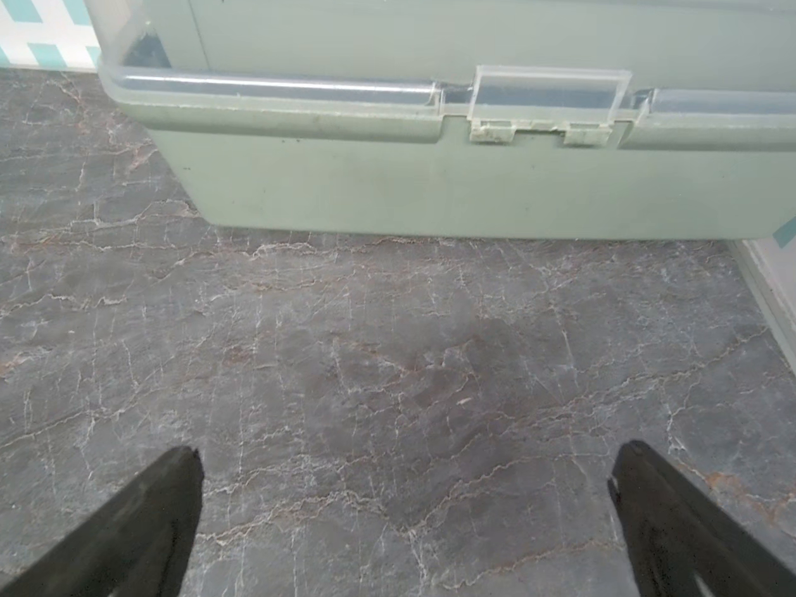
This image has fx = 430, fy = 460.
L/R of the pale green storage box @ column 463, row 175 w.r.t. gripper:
Right.
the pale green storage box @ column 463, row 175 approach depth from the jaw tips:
6.7 in.
